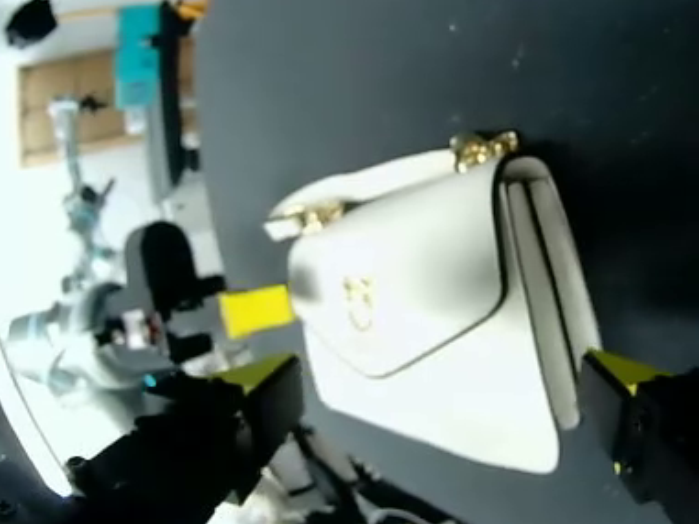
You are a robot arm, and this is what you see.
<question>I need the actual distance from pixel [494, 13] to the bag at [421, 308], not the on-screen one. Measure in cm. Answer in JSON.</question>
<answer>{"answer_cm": 15}</answer>
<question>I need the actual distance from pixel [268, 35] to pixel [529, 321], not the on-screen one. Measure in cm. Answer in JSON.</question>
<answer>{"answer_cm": 37}</answer>
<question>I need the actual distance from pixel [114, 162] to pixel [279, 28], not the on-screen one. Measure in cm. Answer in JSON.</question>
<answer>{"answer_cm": 292}</answer>
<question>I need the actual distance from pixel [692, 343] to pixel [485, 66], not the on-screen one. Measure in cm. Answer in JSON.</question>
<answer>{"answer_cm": 16}</answer>
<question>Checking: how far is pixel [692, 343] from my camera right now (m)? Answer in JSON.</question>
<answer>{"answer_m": 0.11}</answer>
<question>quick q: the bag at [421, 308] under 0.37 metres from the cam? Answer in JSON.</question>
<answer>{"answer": true}</answer>
